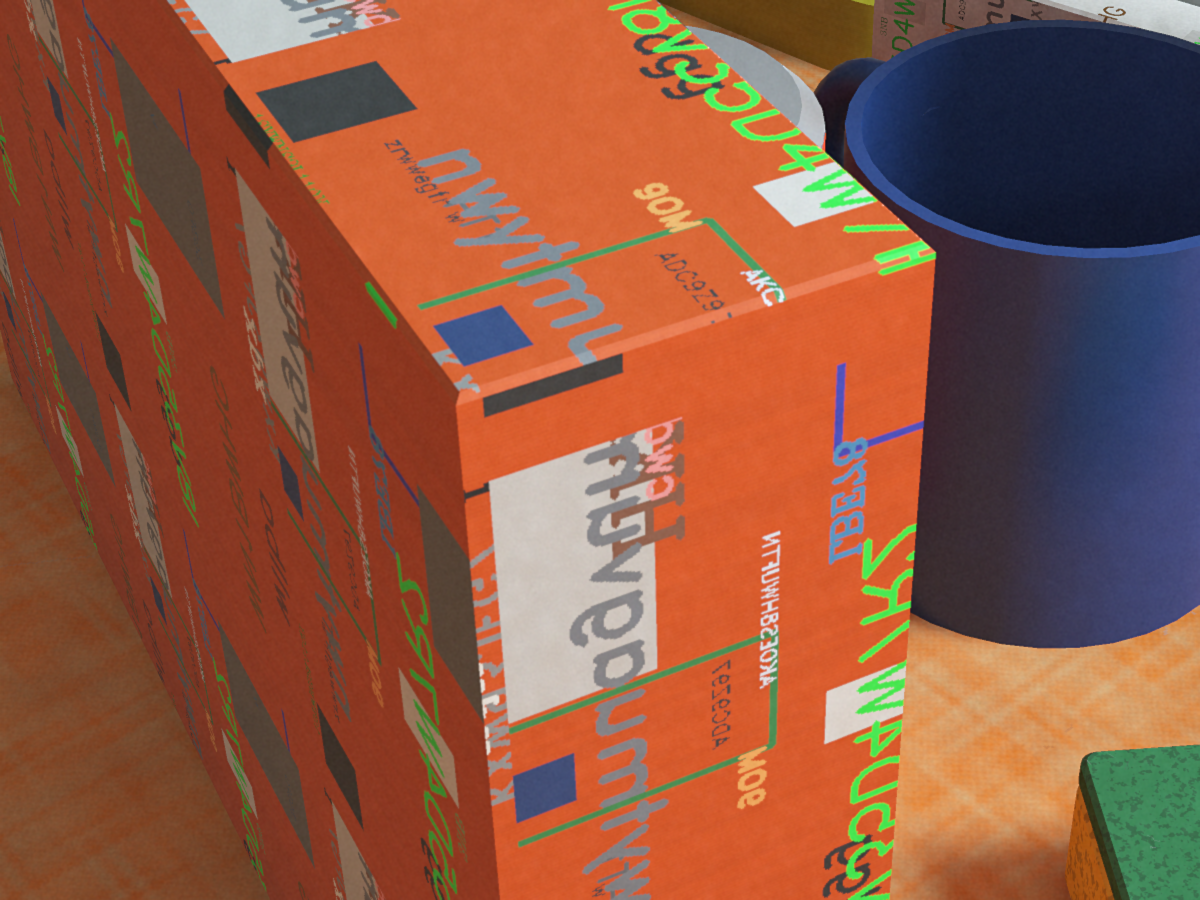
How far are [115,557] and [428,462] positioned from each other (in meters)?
0.257

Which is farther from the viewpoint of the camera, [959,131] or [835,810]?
[959,131]

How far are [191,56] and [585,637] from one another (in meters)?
0.085

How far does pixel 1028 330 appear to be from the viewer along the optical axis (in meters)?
0.417

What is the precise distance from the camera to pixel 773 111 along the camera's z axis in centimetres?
25.0

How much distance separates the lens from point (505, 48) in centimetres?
26.3

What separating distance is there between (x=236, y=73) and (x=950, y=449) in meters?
0.215

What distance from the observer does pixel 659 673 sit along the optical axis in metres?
0.247

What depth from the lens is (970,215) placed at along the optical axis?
19.51 inches

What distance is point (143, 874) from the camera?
0.425 m

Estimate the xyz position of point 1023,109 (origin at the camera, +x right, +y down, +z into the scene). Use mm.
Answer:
(88, -71, 481)

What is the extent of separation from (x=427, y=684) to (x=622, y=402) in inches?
2.00

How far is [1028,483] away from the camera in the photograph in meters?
0.438

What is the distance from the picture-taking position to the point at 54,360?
1.521 ft

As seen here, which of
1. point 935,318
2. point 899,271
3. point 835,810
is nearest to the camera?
point 899,271

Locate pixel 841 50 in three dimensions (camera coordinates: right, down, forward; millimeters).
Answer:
(67, -110, 640)

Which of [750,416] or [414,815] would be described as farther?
[414,815]

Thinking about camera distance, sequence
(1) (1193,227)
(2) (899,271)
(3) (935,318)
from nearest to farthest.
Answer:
(2) (899,271), (3) (935,318), (1) (1193,227)

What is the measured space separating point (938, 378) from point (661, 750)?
7.62 inches

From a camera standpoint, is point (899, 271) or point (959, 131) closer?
point (899, 271)

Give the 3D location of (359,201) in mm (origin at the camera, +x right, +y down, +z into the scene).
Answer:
(-25, -26, 239)

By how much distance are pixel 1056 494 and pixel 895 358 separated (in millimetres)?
211

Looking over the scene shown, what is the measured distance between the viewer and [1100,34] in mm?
468
